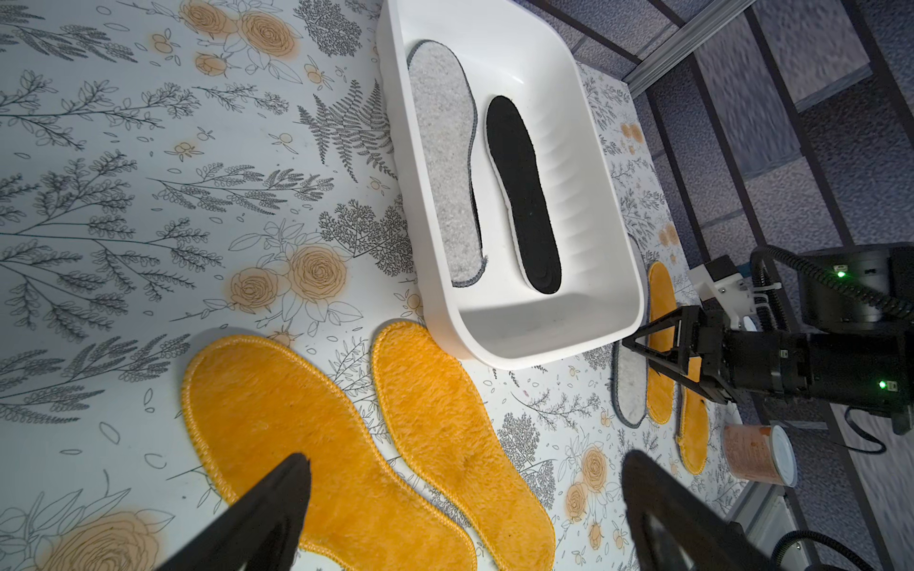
**Question:** Can you estimate how long the black insole at <512, 151> is? Tell me briefly.
**Answer:** Approximately 23.2 cm.

**Question:** Any idea how far the light grey insole at <445, 105> is from the black insole at <512, 151>? Tell me briefly.
**Answer:** Estimated: 9.4 cm.

**Question:** Let me know the depth of the orange insole at <436, 417>. Answer in a sentence.
**Answer:** It's roughly 25.0 cm from the lens.

**Question:** quick check: the light grey insole at <445, 105> or the black insole at <512, 151> closer to cam? Answer in a sentence.
**Answer:** The light grey insole is closest.

